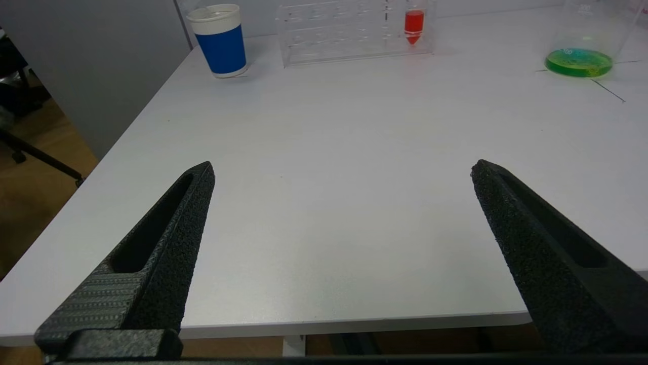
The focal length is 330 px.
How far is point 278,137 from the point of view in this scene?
0.37 metres

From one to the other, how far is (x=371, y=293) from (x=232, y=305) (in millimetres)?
97

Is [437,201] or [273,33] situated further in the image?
[273,33]

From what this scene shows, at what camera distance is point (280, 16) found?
0.60 metres

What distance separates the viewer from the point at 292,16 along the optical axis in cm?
62.4

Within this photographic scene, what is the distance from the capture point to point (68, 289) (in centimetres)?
25.4

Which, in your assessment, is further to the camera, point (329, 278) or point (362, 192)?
point (362, 192)

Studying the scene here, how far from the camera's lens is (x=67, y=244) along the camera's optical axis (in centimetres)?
28.9

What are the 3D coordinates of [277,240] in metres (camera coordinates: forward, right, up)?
(0.266, -0.035, -0.049)

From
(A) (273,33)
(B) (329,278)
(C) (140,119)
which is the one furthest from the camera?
(A) (273,33)

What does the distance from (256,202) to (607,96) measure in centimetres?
39.9

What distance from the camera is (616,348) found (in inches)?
2.40

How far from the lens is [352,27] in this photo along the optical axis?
0.57 meters

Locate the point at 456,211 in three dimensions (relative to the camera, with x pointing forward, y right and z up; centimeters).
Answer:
(26.6, 11.1, -2.5)

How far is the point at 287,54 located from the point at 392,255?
40.4cm

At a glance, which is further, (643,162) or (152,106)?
(152,106)

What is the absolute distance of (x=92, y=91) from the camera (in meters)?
0.85

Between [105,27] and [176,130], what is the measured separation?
49.7 cm

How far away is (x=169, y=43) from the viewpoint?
28.50 inches

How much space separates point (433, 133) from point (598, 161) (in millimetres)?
144

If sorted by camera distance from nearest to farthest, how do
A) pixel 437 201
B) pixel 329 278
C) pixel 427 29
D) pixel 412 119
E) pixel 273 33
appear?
1. pixel 329 278
2. pixel 437 201
3. pixel 412 119
4. pixel 427 29
5. pixel 273 33

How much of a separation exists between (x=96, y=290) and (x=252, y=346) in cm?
20.3

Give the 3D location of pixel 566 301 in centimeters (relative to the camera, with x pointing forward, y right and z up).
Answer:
(7.3, 5.5, -2.7)
